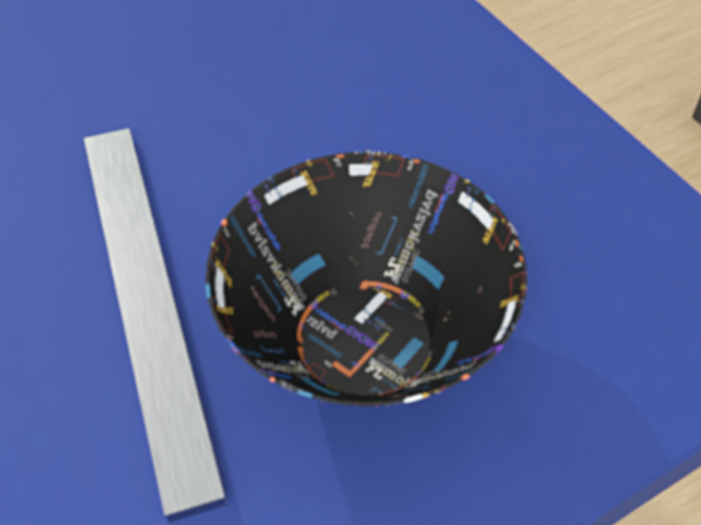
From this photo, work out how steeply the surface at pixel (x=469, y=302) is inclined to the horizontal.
57 deg
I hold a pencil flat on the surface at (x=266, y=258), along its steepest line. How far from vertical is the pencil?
33 deg
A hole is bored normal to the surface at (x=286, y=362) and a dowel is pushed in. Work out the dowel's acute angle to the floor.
34 deg
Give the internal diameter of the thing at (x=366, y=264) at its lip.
10.9 centimeters
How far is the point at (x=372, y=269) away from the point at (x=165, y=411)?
9.8 centimeters
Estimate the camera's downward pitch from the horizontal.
51 deg
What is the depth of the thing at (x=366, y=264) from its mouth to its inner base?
4.6 centimeters
